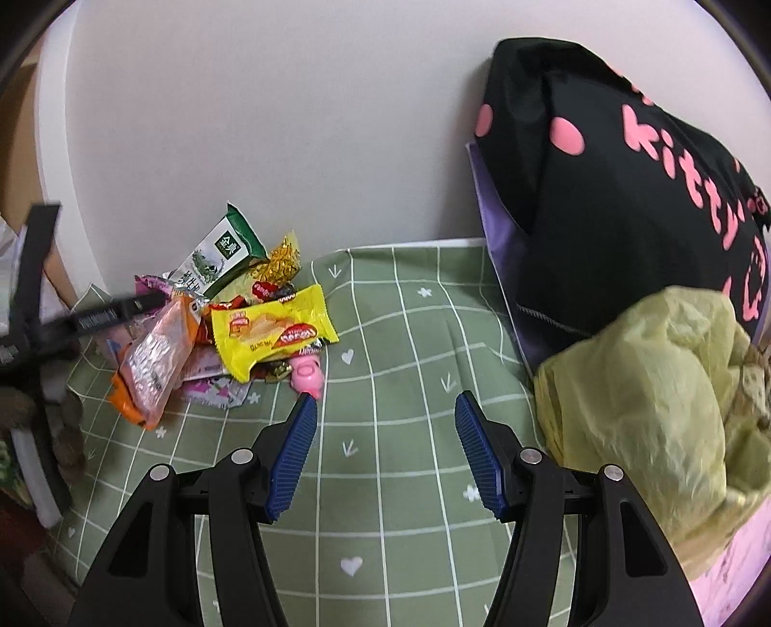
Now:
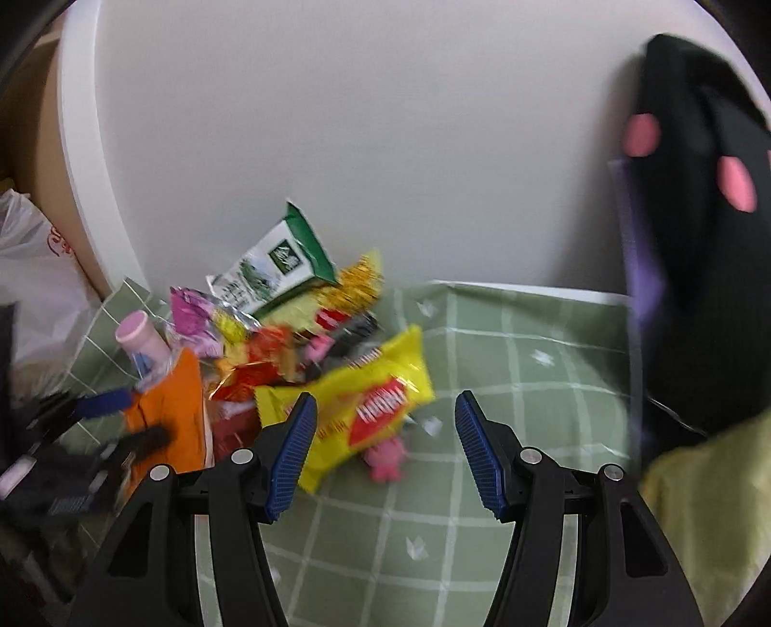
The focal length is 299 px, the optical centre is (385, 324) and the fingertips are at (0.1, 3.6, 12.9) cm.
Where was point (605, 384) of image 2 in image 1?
[476, 304]
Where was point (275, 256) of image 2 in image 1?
[220, 245]
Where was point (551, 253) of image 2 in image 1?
[426, 218]
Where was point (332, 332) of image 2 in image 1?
[265, 299]
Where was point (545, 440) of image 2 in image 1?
[435, 349]
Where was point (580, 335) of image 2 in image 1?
[454, 273]
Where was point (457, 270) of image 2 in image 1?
[356, 241]
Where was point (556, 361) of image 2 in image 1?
[437, 294]
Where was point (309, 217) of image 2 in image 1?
[243, 213]
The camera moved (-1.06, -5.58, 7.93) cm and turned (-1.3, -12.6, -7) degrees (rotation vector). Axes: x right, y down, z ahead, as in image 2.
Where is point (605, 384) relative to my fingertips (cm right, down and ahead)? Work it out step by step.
In image 1: (476, 304)
Lens distortion: too large to triangulate
Estimated depth ≈ 19.8 cm
Right of the camera ≈ 18.6 cm
Down from the camera ≈ 5.1 cm
From the fingertips = (right, down, depth) − fingertips = (18.6, 5.1, 19.8) − (0.1, 3.6, 12.9) = (18.5, 1.5, 6.9) cm
Between the fingers? no
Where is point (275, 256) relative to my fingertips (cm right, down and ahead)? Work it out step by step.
In image 1: (220, 245)
Lens distortion: too large to triangulate
Estimated depth ≈ 24.4 cm
Right of the camera ≈ -9.5 cm
Down from the camera ≈ -6.0 cm
From the fingertips = (right, down, depth) − fingertips = (-9.5, -6.0, 24.4) − (0.1, 3.6, 12.9) = (-9.6, -9.6, 11.5) cm
Between the fingers? no
